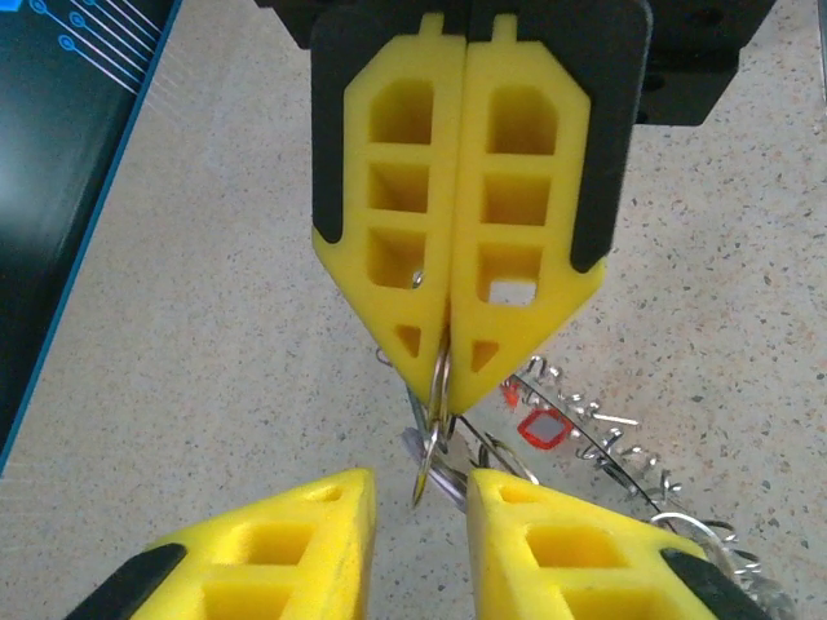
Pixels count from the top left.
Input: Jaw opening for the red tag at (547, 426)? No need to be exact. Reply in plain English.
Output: The true width of the red tag at (547, 426) is 1 inch.
